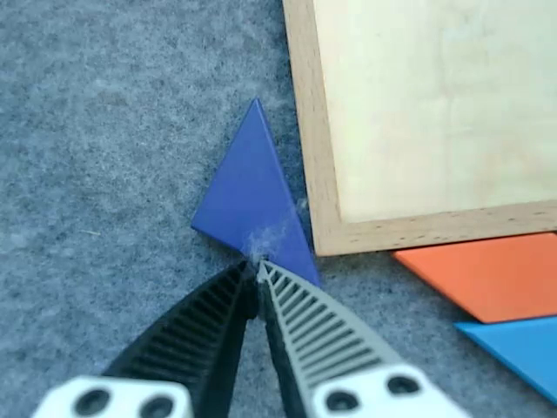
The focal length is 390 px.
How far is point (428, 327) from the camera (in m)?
0.124
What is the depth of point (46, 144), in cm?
13.6
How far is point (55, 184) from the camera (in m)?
0.135
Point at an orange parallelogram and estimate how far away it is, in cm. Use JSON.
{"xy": [487, 274], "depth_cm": 11.3}
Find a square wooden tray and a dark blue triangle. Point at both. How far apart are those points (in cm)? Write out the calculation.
Square wooden tray: at (305, 131), depth ≈ 12.6 cm
Dark blue triangle: at (250, 196), depth ≈ 12.2 cm
Gap across the image ≈ 2.7 cm
Depth gap = 12.6 - 12.2 = 0.4 cm
Total distance = √(gap across the image² + depth gap²) = √(2.7² + 0.4²) = 2.7 cm
